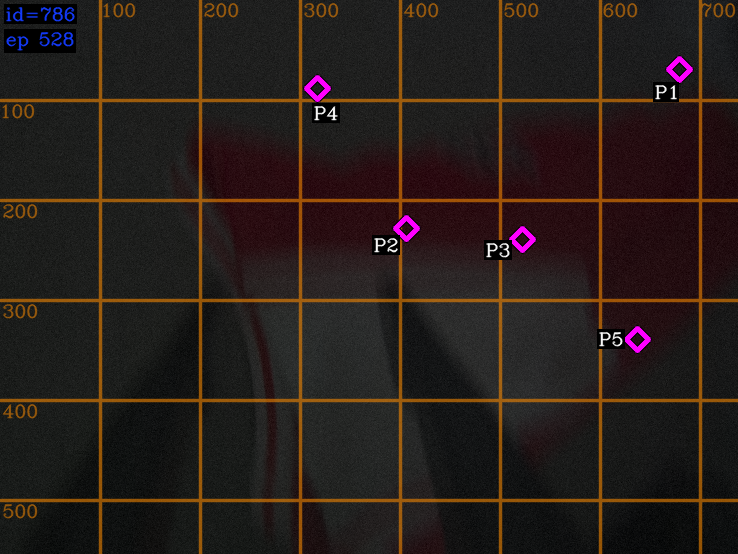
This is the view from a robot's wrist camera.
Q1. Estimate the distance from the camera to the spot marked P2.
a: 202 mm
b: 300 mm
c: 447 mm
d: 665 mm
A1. a

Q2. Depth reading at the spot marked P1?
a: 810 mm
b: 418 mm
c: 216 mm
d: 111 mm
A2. b

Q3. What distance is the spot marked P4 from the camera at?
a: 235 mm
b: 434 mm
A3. a

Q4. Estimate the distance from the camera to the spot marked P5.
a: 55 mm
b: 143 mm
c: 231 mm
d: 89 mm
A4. c

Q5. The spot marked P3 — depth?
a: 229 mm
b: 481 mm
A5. a

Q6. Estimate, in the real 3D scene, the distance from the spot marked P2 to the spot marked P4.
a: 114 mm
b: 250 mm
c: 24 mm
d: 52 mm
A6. a

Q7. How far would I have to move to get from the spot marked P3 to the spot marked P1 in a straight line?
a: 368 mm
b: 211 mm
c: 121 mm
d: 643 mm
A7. a

